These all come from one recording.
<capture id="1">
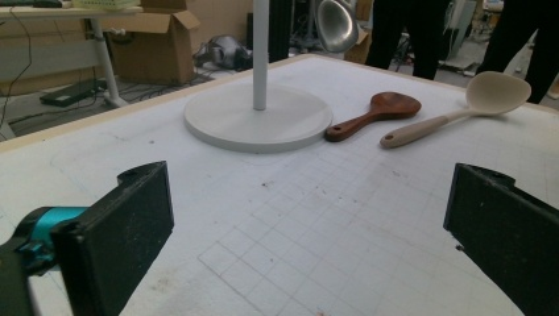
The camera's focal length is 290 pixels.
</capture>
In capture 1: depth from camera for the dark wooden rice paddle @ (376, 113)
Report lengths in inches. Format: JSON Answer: {"result_in": 16.3}
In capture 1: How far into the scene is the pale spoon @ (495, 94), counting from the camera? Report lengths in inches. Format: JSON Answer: {"result_in": 18.4}
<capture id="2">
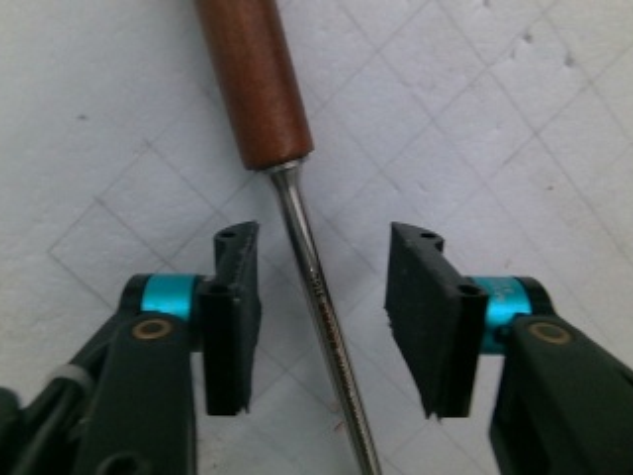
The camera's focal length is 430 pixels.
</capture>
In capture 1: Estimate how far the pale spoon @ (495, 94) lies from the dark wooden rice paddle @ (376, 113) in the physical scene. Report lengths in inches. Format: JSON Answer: {"result_in": 8.9}
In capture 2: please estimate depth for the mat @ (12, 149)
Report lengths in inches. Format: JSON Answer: {"result_in": 4.0}
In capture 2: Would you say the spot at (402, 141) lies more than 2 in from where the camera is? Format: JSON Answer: {"result": true}
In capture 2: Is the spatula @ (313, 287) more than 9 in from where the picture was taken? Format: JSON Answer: {"result": false}
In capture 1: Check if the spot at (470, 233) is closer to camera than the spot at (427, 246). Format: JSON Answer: {"result": true}
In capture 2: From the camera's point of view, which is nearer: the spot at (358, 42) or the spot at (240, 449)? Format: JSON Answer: {"result": "spot at (358, 42)"}
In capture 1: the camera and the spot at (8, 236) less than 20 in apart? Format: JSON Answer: {"result": true}
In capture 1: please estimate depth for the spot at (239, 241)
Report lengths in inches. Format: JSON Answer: {"result_in": 8.8}
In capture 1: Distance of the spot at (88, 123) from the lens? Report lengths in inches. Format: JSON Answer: {"result_in": 14.6}
